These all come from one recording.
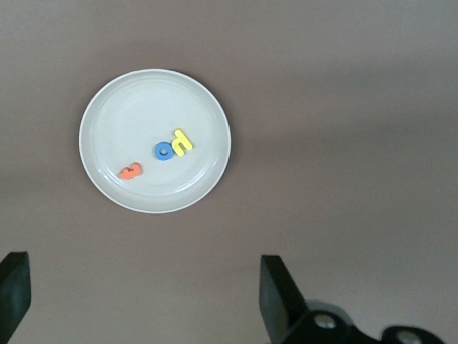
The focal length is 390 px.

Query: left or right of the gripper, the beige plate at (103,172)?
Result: left
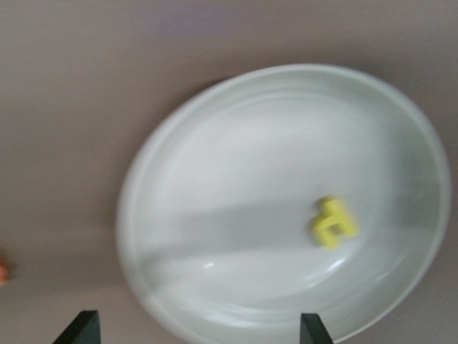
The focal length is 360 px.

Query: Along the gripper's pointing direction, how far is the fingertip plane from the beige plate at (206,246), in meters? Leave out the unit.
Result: 0.080
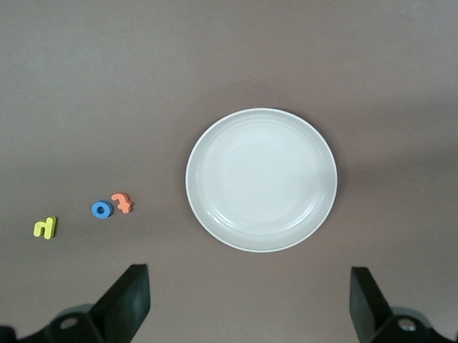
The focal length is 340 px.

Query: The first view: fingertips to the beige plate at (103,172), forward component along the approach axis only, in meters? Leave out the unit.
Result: 0.370
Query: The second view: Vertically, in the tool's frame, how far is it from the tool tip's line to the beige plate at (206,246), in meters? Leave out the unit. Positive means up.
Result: +0.014
